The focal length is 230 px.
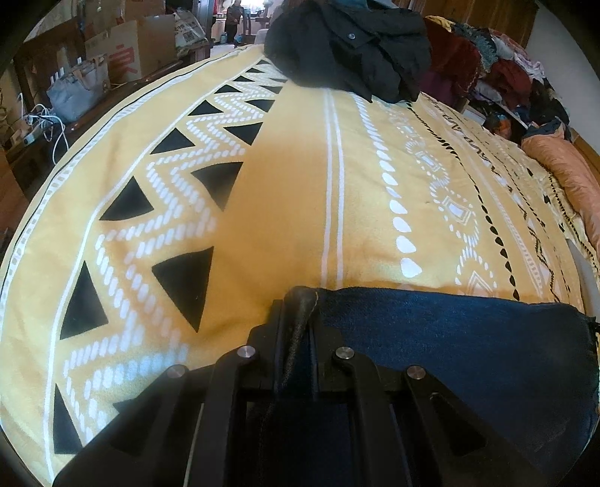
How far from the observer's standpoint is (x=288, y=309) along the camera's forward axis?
104 millimetres

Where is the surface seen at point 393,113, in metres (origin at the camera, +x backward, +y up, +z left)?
(-0.324, 0.241, -0.165)

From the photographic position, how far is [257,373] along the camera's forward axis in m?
0.071

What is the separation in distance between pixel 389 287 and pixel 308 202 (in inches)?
2.92

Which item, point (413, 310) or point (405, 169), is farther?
point (405, 169)

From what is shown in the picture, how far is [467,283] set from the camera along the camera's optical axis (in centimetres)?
14.1

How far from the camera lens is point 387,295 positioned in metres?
0.121

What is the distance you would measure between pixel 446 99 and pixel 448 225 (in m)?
1.374

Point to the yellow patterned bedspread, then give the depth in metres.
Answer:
(285, 210), 0.142 metres

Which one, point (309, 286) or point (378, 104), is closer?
point (309, 286)

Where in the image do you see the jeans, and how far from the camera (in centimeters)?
[450, 360], 10.6 centimeters

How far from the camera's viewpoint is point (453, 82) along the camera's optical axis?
0.855 m

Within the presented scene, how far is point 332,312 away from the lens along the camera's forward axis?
0.361 feet

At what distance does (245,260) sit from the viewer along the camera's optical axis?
0.390 feet

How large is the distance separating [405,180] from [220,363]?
20.6 cm

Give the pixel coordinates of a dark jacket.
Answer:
(353, 45)

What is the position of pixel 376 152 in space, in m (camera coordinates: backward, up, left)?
(-0.207, 0.099, -0.078)

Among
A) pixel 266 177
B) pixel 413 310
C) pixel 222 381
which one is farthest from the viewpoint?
pixel 266 177

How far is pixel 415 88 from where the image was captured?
15.76 inches

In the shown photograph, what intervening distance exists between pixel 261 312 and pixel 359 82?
0.467m
